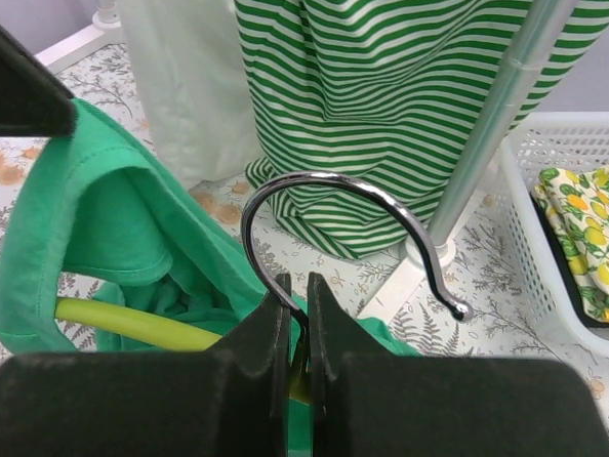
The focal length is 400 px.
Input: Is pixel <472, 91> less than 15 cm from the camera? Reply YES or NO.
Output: NO
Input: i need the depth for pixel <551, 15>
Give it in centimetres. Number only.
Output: 22.4
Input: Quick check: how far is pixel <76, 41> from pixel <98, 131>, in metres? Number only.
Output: 0.580
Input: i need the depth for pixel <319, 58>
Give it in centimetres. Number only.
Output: 28.1
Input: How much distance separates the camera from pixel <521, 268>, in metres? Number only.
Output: 0.462
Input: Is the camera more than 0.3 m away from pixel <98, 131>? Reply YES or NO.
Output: NO
